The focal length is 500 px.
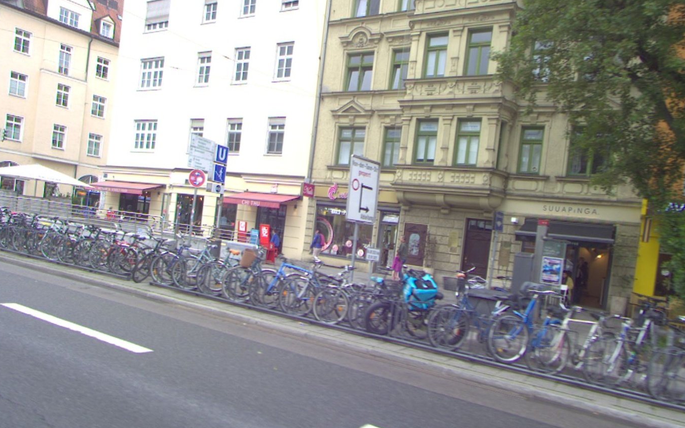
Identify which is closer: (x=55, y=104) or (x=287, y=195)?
(x=287, y=195)

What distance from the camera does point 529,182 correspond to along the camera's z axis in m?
19.1

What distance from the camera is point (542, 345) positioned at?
6750 millimetres

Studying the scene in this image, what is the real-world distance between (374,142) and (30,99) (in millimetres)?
38924

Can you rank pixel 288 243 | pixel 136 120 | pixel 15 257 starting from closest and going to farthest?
pixel 15 257 → pixel 288 243 → pixel 136 120

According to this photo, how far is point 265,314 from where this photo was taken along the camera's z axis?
352 inches

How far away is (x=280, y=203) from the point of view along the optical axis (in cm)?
2262

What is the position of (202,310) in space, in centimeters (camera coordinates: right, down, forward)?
(-256, 170, 895)

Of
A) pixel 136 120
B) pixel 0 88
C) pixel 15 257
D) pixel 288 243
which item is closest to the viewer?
pixel 15 257

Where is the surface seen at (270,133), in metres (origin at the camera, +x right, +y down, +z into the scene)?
(-3.70, -3.96, 25.63)

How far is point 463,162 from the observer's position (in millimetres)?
19603

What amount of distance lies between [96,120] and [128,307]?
4849 cm

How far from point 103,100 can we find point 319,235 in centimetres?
4030

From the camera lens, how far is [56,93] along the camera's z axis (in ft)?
154

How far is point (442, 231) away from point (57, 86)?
42.6 m

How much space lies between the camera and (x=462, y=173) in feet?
62.9

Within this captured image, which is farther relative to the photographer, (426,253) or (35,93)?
(35,93)

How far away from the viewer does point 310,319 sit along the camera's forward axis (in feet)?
28.1

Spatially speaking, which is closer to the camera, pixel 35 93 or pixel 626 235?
pixel 626 235

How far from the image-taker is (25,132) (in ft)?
150

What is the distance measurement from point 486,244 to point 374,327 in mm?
13054

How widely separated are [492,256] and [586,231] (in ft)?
11.6

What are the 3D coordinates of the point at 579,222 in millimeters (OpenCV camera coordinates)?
(8529, 293, 18211)
